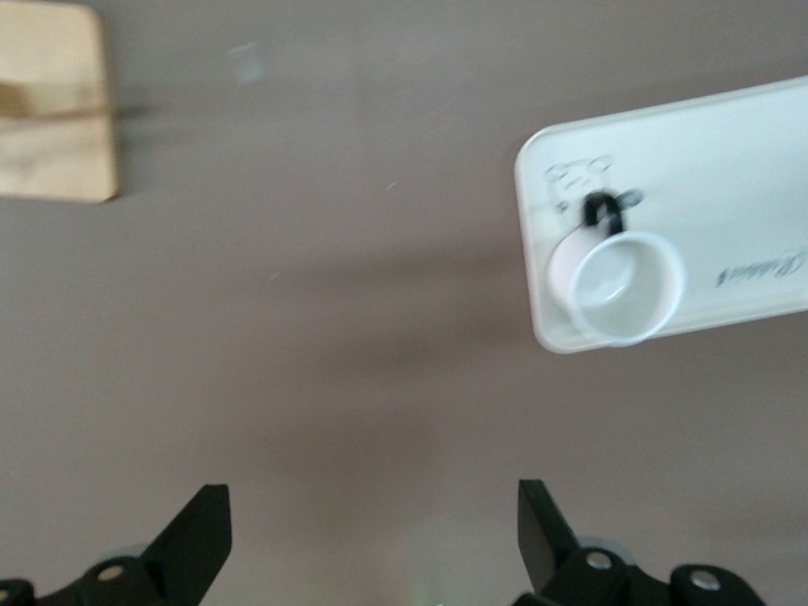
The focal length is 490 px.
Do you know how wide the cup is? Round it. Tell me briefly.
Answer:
The cup measures 12cm across.
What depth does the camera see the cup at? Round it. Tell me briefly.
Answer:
From the lens, the cup is about 49cm away.
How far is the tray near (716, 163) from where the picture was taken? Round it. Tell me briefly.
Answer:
The tray near (716, 163) sits 46cm from the camera.
